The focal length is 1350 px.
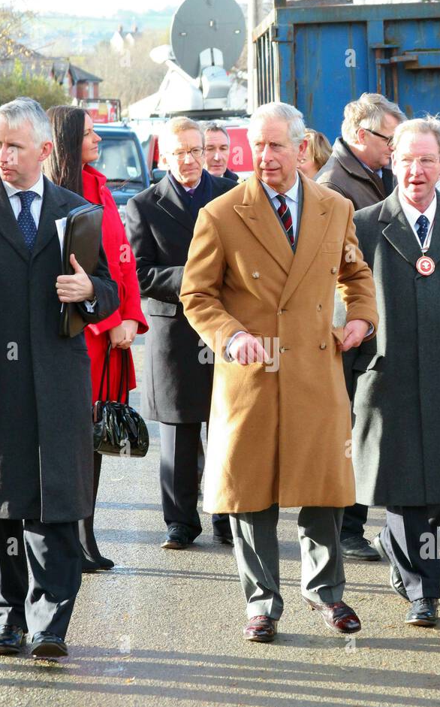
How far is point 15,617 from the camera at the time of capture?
535 centimetres

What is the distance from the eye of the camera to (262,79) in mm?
11471

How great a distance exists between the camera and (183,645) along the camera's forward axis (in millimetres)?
5459

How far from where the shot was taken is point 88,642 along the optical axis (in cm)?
548

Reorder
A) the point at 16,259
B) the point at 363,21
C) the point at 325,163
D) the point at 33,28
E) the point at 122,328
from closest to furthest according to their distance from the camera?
the point at 16,259 → the point at 122,328 → the point at 325,163 → the point at 363,21 → the point at 33,28

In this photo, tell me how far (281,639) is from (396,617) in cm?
58

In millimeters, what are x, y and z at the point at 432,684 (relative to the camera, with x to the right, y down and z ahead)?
(787, 1229, 4984)

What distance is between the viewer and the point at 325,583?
5598 mm

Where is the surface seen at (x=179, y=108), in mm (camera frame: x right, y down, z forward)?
(-686, -4107, 22839)

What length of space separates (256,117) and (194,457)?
91.1 inches

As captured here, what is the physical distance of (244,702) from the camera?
4.79 m

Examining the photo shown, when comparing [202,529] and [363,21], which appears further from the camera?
[363,21]

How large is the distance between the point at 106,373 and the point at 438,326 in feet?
5.52

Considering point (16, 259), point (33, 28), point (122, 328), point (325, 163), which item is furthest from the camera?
point (33, 28)

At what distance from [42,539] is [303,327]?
1.32 meters

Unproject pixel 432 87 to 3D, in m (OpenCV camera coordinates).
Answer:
(1.61, -2.01, 10.25)

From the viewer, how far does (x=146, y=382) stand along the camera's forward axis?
286 inches

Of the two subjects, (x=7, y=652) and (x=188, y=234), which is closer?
(x=7, y=652)

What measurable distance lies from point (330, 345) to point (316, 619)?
1.23 metres

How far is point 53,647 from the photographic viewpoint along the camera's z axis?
17.0 feet

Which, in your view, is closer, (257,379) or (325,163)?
(257,379)

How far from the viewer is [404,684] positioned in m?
4.99

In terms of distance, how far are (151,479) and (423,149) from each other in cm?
363
